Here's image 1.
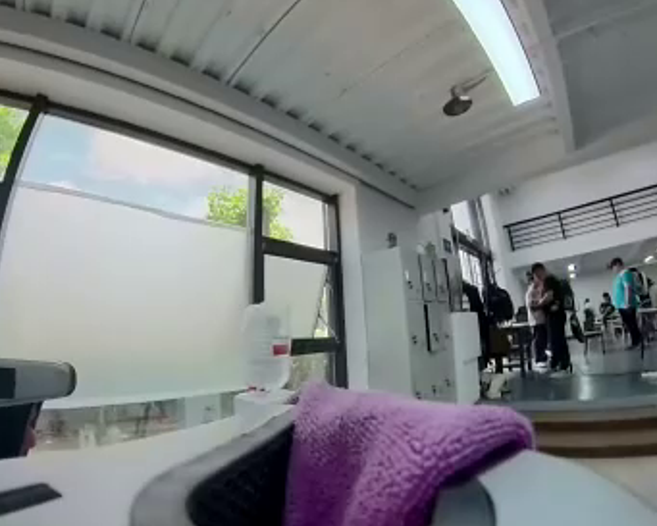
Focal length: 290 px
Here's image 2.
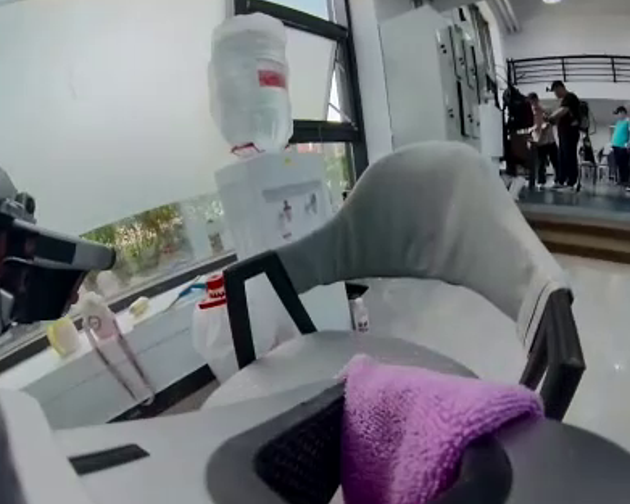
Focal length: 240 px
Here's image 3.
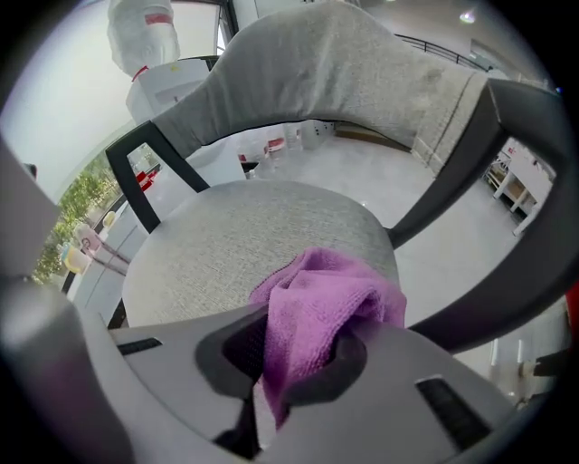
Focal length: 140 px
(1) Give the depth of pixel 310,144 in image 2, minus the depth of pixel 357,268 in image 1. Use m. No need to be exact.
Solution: -1.0 metres.
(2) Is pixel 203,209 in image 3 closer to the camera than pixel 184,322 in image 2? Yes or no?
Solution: Yes.
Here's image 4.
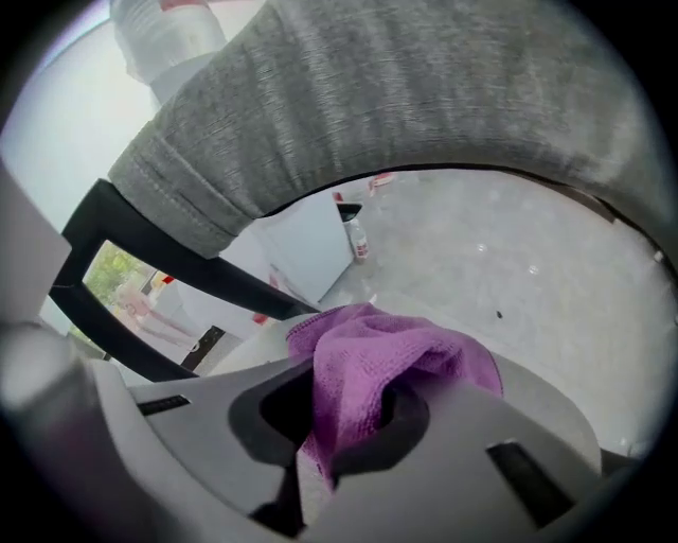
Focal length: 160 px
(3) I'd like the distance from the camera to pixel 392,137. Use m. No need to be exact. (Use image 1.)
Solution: 2.6 metres.
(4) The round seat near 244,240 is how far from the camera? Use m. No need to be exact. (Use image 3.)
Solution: 0.2 metres.
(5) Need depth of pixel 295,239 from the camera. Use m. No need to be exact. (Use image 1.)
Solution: 2.6 metres.
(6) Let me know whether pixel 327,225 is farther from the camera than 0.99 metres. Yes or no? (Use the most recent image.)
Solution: No.
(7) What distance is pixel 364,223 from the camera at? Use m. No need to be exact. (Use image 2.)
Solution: 0.5 metres.
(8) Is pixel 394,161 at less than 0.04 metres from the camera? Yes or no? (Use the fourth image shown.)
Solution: No.
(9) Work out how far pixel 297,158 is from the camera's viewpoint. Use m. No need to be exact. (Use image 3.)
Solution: 1.3 metres.
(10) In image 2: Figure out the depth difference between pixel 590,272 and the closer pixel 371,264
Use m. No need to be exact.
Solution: 0.5 metres.
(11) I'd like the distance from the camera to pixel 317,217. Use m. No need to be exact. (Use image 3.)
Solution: 0.2 metres.
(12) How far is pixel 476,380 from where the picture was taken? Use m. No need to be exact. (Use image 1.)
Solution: 2.8 metres.
